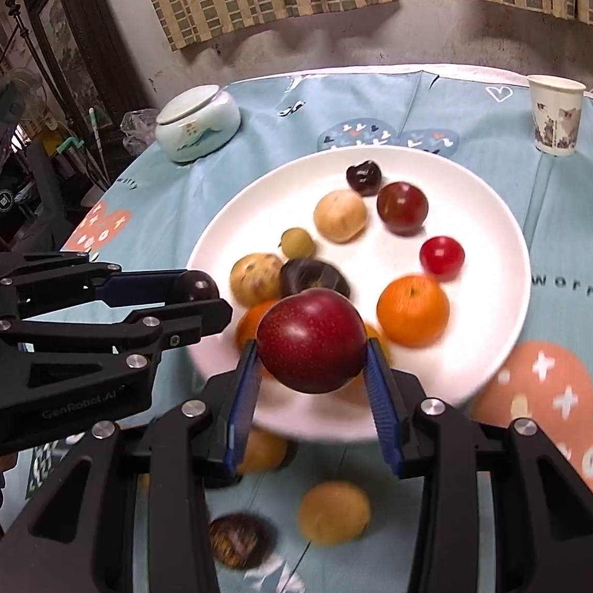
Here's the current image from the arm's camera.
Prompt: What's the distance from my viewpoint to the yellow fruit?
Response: Around 12.2 centimetres.

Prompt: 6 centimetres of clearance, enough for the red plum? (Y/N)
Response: Y

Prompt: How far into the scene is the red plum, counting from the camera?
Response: About 9.8 centimetres from the camera.

